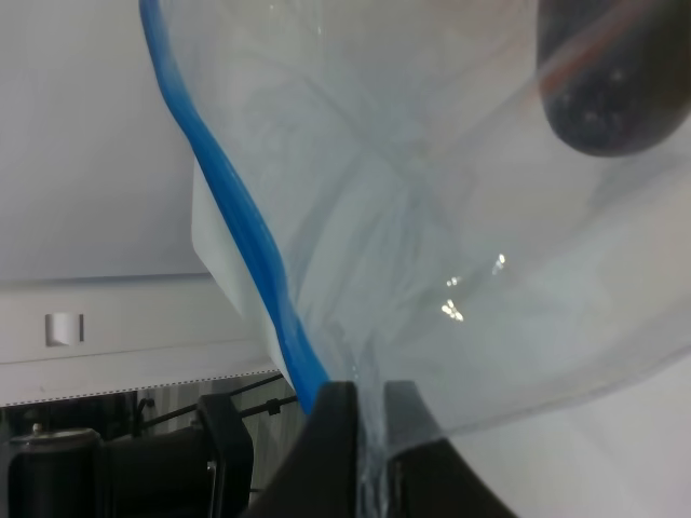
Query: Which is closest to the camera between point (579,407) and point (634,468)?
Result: point (634,468)
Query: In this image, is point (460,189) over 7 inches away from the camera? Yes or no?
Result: yes
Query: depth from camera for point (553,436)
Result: 11.8 inches
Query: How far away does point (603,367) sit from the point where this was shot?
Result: 11.1 inches
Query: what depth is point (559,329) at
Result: 11.9 inches
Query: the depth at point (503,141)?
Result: 13.2 inches
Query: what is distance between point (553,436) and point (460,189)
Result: 5.4 inches
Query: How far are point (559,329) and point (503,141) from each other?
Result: 3.9 inches
